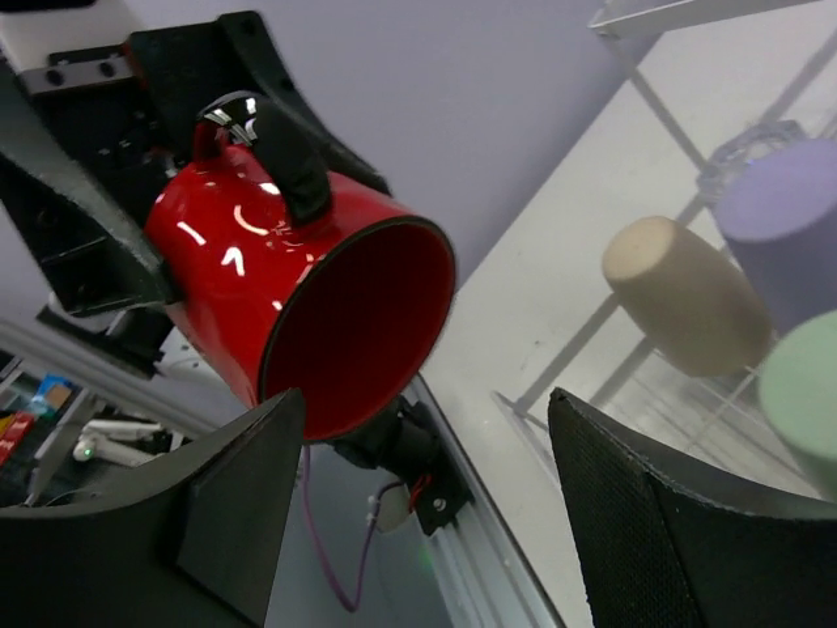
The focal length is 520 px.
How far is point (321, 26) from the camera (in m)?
0.682
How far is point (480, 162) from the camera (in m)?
0.806
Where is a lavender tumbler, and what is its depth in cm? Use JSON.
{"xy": [777, 212], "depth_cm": 22.8}
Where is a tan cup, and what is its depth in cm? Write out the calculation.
Position in the image: (682, 291)
Edge pixels: (624, 230), (751, 366)
Span in the image = √((751 − 624)² + (366 − 230)²) = 186 px
Actual span ≈ 12.2 cm
Depth = focal length × actual span ÷ span in the image = 520 × 12.2 ÷ 186 = 34.1 cm
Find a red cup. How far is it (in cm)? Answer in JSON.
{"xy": [330, 326], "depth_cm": 20.5}
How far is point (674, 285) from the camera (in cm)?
31.0
